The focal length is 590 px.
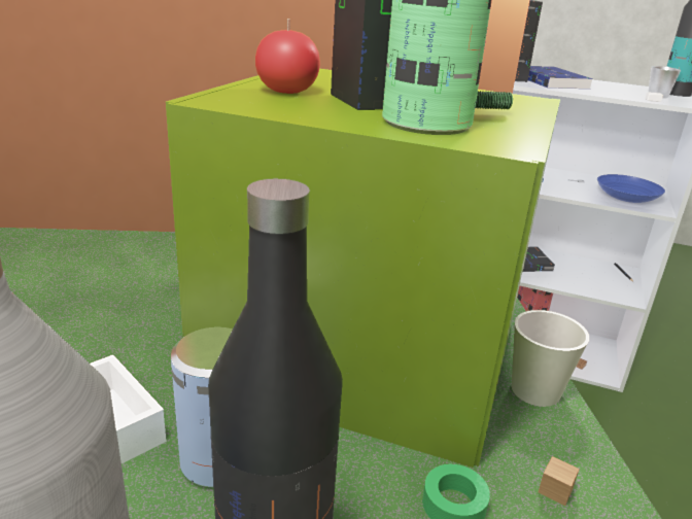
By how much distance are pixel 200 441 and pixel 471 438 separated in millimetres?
233

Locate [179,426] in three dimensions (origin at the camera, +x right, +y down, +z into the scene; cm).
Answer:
(-13.5, 13.5, 48.3)

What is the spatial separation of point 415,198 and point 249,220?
0.631 feet

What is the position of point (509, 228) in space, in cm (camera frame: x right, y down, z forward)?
(12.0, -2.3, 43.4)

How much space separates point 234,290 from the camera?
55.1cm

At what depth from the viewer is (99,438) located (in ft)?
0.759

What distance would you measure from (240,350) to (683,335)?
2380 mm

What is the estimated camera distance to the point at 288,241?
288 mm

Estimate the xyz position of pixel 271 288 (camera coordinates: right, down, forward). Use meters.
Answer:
(-0.037, 0.015, 0.297)

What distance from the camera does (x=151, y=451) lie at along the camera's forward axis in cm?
53.3

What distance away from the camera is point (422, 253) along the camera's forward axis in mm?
467

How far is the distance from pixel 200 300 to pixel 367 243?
0.616 feet

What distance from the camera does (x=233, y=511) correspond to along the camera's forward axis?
1.127 ft

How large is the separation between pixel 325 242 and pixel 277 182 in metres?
0.200

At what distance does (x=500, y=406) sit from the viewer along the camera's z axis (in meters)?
0.615

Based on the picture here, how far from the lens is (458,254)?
0.457 m

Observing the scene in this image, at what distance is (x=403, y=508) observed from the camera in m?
0.492

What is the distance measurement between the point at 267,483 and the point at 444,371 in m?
0.222
